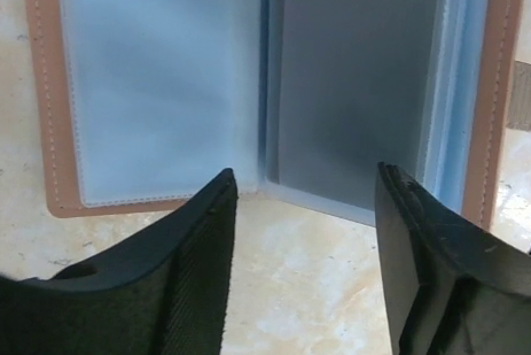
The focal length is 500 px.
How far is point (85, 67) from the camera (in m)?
0.163
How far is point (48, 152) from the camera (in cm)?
17.1
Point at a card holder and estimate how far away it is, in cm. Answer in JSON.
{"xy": [259, 41], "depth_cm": 17.3}
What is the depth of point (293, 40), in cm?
16.2
